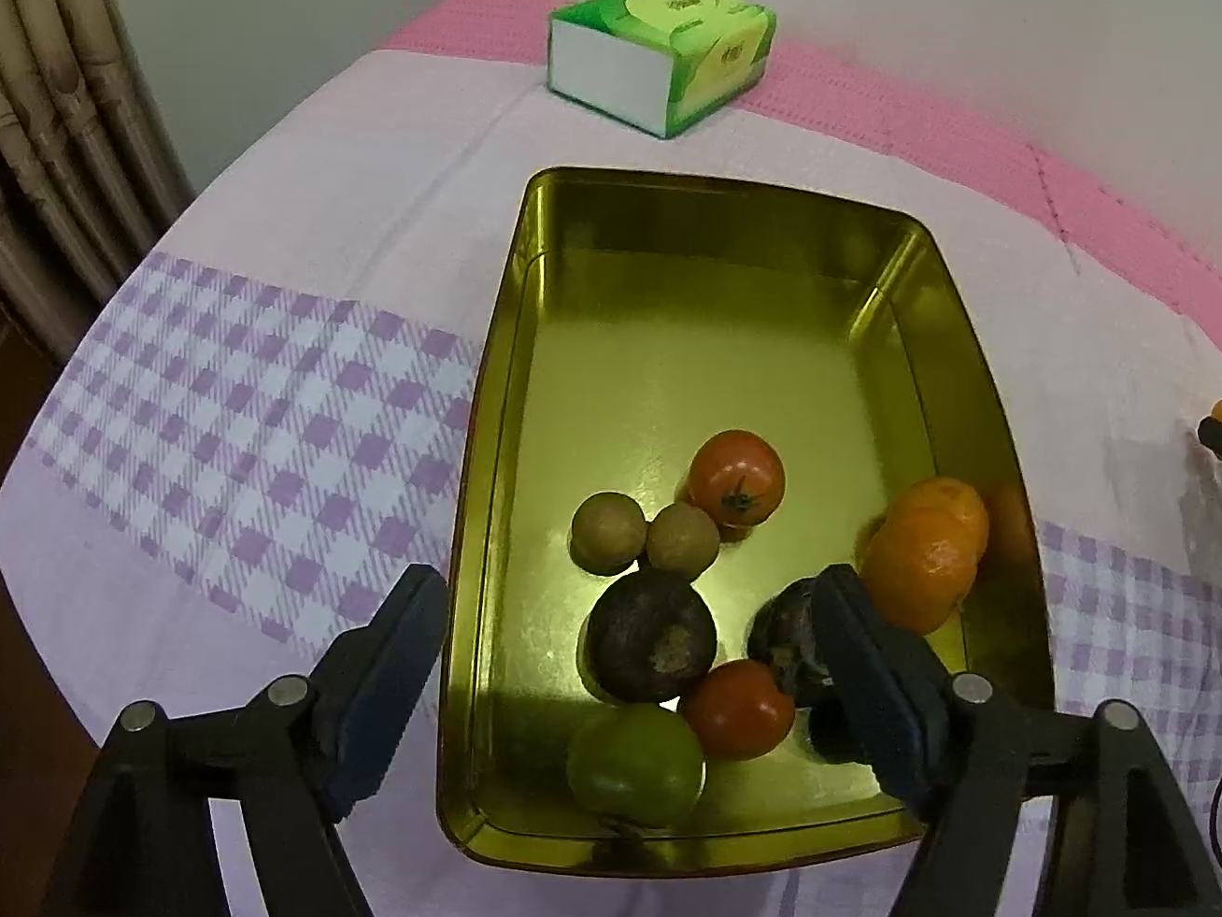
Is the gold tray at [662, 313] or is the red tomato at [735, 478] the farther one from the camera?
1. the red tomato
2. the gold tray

2.

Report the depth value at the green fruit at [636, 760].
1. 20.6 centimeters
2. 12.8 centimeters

2.

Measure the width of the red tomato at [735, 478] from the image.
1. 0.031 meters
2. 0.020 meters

1.

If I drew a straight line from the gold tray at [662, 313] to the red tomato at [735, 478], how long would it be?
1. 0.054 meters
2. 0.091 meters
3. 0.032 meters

2.

